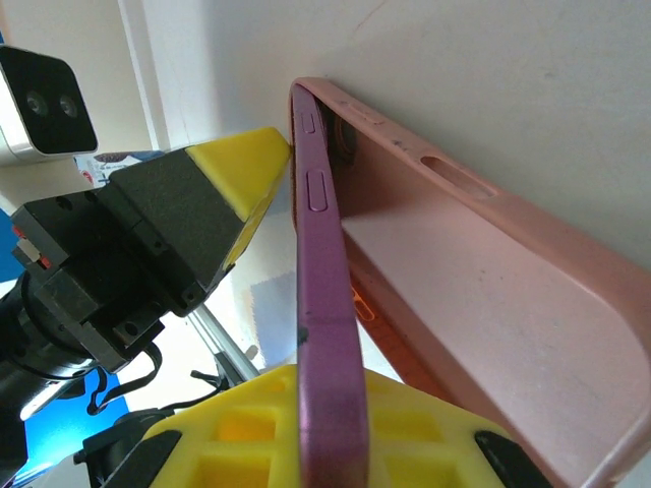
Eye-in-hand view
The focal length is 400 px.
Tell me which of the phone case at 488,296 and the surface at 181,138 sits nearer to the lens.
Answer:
The phone case at 488,296.
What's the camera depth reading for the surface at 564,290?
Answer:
8.6 cm.
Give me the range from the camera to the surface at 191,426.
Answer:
6.6 cm.
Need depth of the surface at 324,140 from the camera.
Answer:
11.6 cm.
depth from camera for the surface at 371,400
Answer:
7.5 cm.
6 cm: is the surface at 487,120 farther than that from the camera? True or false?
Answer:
True.
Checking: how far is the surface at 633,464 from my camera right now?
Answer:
8.2 cm.
